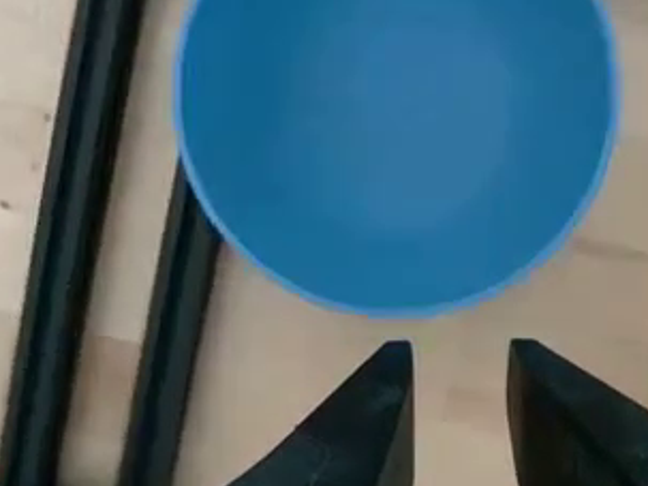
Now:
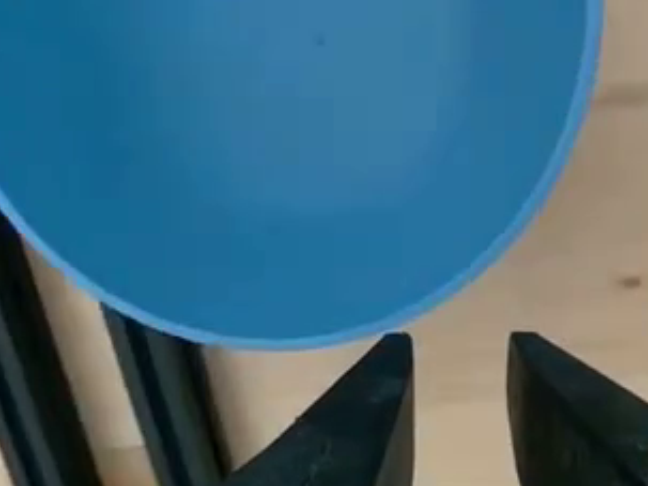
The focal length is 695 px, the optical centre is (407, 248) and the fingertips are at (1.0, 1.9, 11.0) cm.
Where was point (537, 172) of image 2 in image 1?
[537, 247]
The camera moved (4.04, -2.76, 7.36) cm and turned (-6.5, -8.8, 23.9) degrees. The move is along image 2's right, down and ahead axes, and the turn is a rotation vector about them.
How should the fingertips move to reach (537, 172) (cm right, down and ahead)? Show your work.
Match in image 1: (537, 247)
Lens distortion: small
Corrected for the turn = (537, 247) rotated by (6.5, 8.8, -23.9) degrees = (622, 90)
Disparity in x = 622 - 537 = 85 px
Pixels from centre = 622 - 407 = 215 px
Depth = (focal length * move right - pixels from centre * move ahead) / disparity = (695 * 4.04 - 215 * 7.36) / 85 = (2807.8 - 1582.4) / 85 = 1225.4 / 85 = 14.4 cm
Right of the camera = (x - centre x) * depth / focal length = (537 - 407) * 14.4 / 695 = 2.7 cm
Down from the camera = (y - centre y) * depth / focal length = (172 - 248) * 14.4 / 695 = -1.6 cm
From the fingertips = (right, down, depth) - fingertips = (2.7, -1.6, 14.4) - (1.0, 1.9, 11.0) = (1.7, -3.5, 3.4) cm
Between the fingers? no
